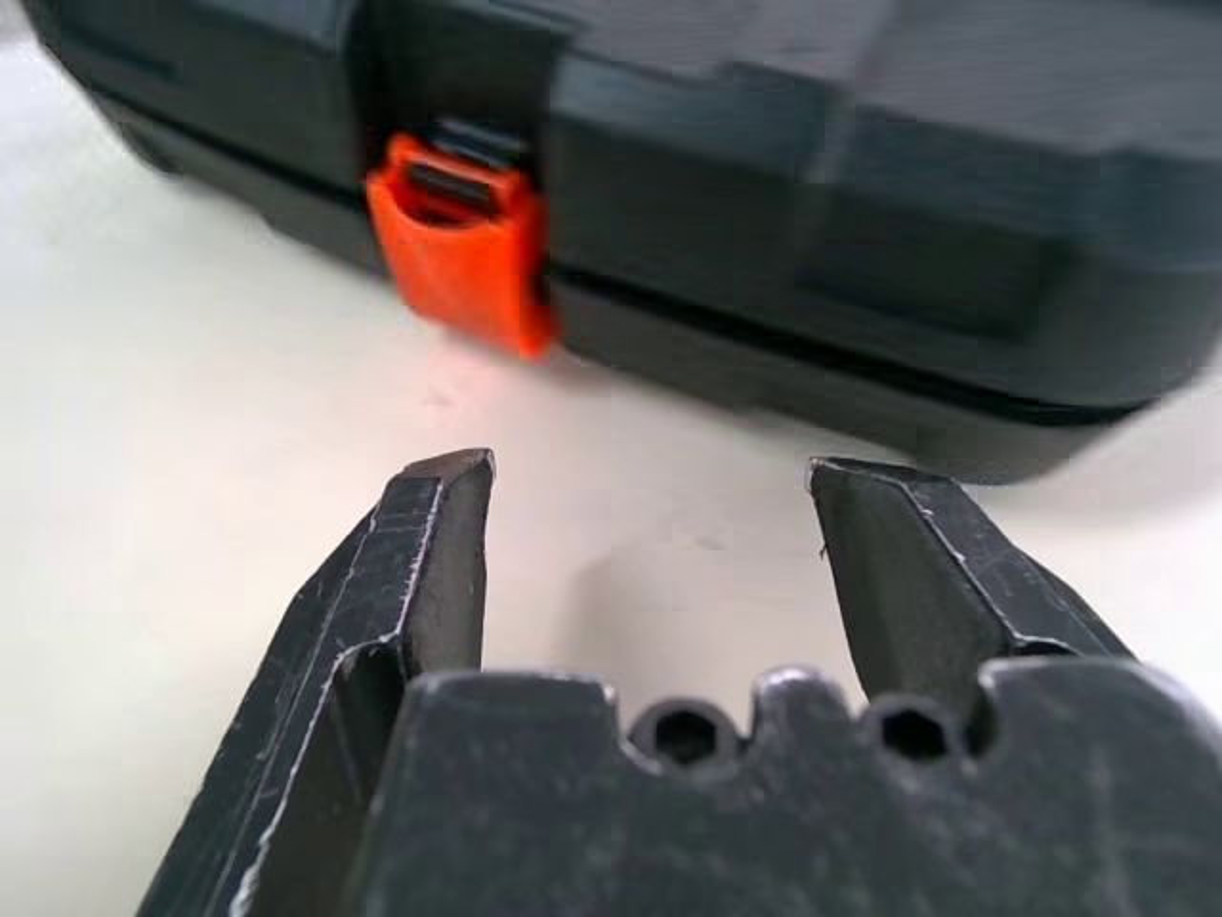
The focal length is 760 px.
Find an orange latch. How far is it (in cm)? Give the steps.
Location: (457, 226)
Edge pixels: (370, 216), (543, 271)
Size in the image = √((543 − 370)² + (271 − 216)²) = 182 px
Physical size ≈ 3.1 cm
Distance from the camera = focal length × physical size ÷ size in the image = 760 × 3.1 ÷ 182 = 12.9 cm
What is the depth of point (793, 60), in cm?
9.1
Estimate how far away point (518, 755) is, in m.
0.05
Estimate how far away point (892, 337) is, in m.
0.10
